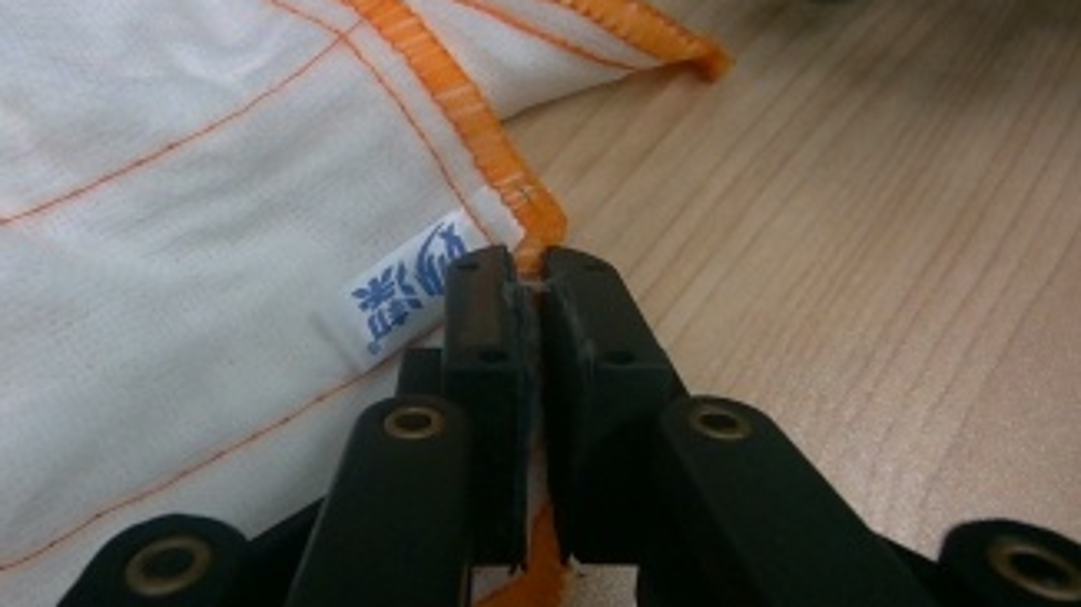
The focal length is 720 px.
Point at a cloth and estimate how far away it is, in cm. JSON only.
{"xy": [137, 160], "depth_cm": 11.1}
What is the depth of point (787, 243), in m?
0.120
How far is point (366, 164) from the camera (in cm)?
10.9
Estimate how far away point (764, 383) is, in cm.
10.9
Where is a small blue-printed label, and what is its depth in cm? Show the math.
Location: (396, 293)
Edge pixels: (357, 328), (482, 240)
Size in the image = √((482 - 357)² + (328 - 240)²) = 153 px
True size ≈ 2.2 cm
Distance from the camera = focal length · true size / size in the image = 720 · 2.2 / 153 = 10.4 cm
